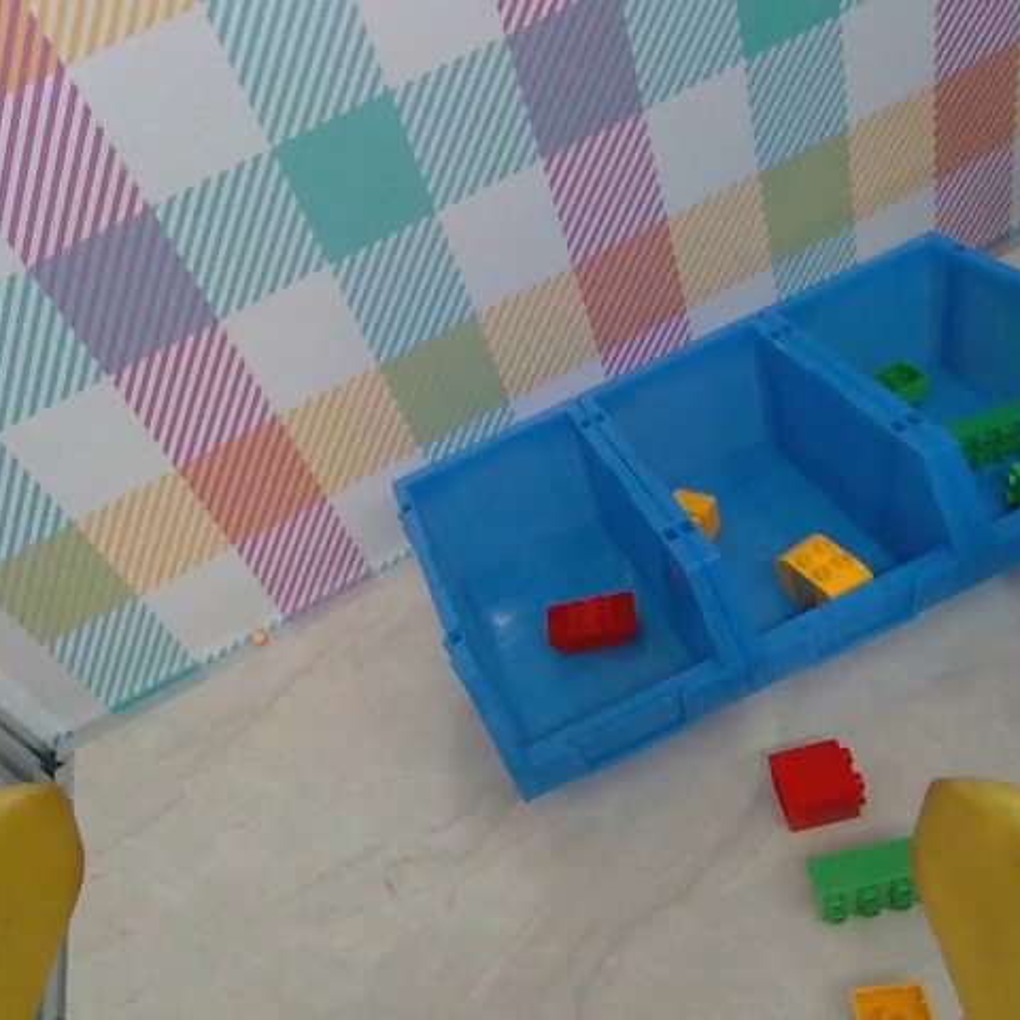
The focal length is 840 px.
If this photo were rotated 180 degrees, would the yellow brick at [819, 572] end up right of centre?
no
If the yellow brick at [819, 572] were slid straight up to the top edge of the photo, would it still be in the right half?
yes
